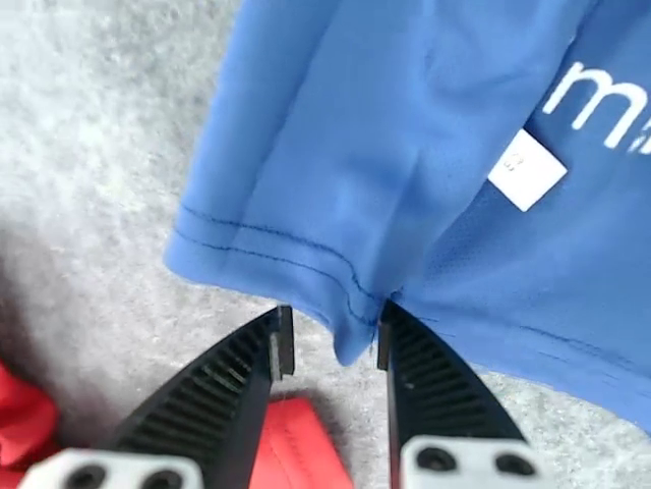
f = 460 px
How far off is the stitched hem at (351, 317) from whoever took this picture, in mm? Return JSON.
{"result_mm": 142}

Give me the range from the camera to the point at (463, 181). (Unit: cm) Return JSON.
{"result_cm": 13.0}

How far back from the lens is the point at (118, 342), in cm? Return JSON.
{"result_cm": 16.9}

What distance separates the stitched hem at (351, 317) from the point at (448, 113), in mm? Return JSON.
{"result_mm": 65}

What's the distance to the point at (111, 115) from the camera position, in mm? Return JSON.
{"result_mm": 138}

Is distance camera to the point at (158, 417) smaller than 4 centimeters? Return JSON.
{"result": false}

